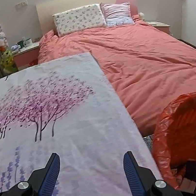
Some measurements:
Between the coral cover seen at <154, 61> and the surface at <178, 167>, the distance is 77 centimeters.
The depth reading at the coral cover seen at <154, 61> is 96 centimeters.
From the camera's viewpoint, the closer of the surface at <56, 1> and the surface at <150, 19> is the surface at <56, 1>.
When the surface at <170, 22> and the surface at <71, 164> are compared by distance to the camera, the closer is the surface at <71, 164>.
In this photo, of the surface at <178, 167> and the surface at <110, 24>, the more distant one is the surface at <110, 24>.
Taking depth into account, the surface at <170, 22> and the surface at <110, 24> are 138 centimeters apart.
